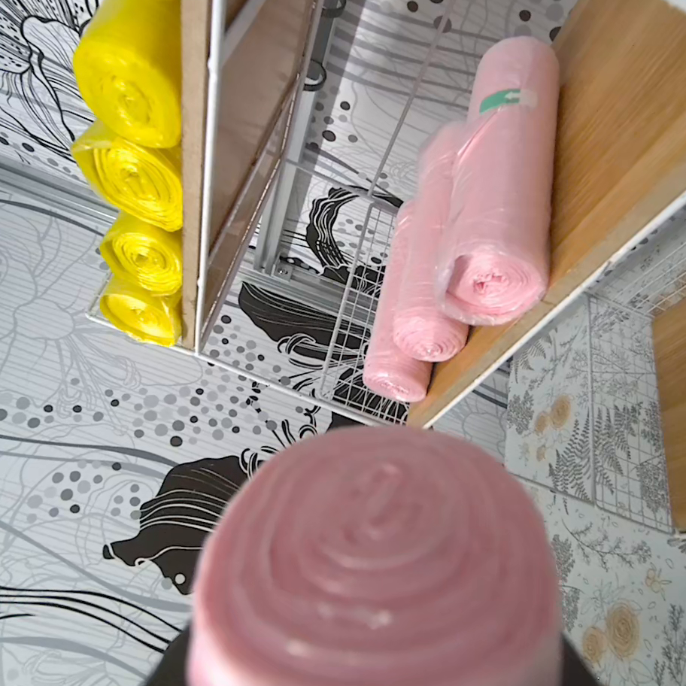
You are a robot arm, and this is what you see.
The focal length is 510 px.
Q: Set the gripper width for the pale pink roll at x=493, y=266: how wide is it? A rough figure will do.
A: 5 centimetres
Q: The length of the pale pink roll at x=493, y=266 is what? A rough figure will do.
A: around 16 centimetres
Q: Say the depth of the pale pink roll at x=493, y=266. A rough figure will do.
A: It's 23 centimetres away.
